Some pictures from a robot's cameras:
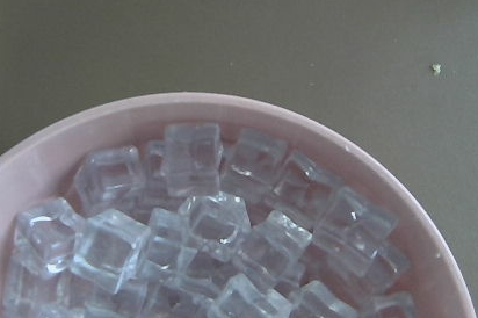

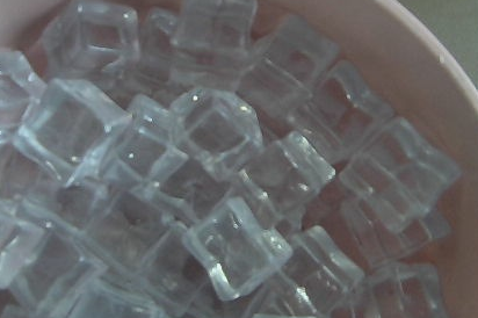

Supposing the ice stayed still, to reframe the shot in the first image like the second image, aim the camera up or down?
down
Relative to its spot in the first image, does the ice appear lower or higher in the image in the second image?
higher
